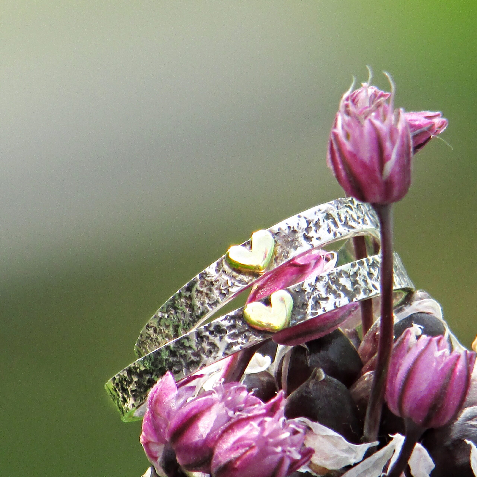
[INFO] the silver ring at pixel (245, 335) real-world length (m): 0.020
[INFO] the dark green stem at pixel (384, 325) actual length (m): 0.013
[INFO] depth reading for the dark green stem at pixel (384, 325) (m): 0.049
